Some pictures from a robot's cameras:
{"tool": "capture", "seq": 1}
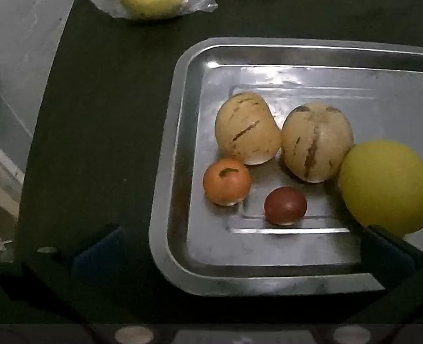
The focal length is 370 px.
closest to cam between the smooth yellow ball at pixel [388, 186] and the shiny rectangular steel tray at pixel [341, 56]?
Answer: The smooth yellow ball
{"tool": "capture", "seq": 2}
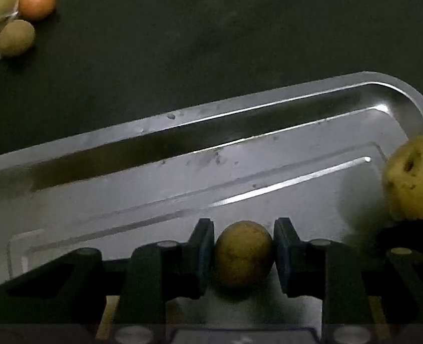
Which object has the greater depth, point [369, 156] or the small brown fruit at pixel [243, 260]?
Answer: Point [369, 156]
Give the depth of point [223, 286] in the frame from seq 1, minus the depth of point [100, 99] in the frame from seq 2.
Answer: -3.2 centimeters
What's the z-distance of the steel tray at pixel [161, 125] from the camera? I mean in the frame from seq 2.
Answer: 19.5 centimeters
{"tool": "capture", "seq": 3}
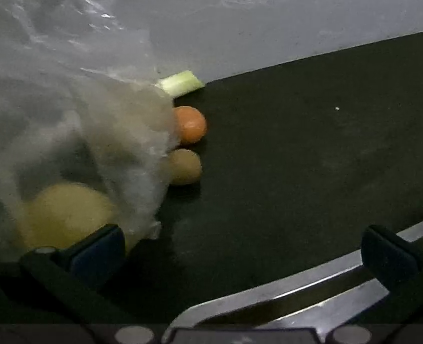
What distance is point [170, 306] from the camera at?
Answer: 22.6 centimeters
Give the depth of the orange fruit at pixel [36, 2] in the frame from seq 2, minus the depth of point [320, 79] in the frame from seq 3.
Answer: -12.3 centimeters
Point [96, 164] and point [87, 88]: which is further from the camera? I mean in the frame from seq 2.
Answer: Point [87, 88]
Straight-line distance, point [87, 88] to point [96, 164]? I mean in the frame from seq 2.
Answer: 6.6 centimeters
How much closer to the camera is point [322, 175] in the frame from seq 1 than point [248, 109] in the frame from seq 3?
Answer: 11.8 centimeters
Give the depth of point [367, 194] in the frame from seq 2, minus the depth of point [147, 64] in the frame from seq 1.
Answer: -11.3 centimeters
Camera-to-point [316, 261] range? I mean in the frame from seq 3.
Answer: 24.6 centimeters
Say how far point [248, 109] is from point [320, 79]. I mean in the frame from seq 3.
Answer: 9.4 centimeters
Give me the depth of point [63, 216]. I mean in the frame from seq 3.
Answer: 19.9 centimeters
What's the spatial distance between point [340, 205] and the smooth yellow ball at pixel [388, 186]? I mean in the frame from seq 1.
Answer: 5.0 centimeters
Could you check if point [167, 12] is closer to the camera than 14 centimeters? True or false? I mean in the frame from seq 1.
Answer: False
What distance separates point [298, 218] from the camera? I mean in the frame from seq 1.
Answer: 21.7 centimeters
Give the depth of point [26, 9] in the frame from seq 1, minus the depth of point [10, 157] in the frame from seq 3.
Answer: 26.3 centimeters
